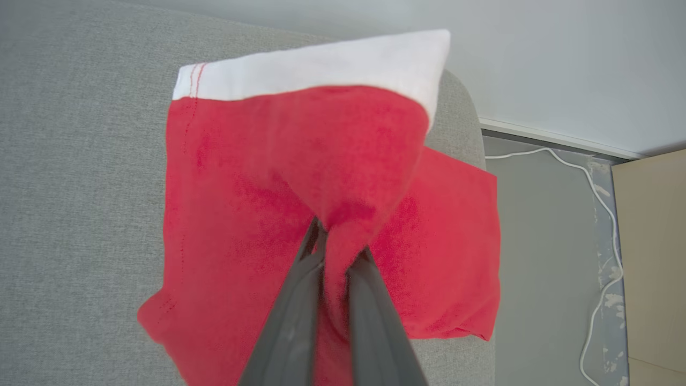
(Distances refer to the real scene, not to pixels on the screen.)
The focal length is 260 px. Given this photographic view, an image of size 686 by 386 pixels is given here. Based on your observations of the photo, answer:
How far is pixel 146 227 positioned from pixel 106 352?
9.3cm

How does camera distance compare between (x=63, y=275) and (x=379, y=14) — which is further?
(x=379, y=14)

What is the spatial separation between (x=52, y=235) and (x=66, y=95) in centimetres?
12.2

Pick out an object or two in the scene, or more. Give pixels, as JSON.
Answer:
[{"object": "tan cabinet", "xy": [651, 252]}, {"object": "garment", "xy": [257, 177]}, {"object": "white cable", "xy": [614, 230]}]

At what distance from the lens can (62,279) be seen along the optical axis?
0.186 m

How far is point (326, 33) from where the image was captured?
33.3 centimetres

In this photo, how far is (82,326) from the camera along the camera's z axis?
0.182 metres

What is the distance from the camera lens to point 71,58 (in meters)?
0.217

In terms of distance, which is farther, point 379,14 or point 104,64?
point 379,14

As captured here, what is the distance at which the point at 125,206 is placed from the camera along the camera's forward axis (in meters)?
0.201

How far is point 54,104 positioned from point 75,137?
0.039 metres

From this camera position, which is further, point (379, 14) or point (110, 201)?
point (379, 14)

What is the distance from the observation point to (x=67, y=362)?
0.583ft

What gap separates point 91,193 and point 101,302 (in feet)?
0.277

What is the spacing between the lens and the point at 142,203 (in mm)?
203

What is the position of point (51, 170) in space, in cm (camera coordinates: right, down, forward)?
(-23.1, -3.5, 19.9)

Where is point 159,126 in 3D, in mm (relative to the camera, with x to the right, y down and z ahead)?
(-153, -74, 218)

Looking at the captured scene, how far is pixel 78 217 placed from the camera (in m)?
0.195
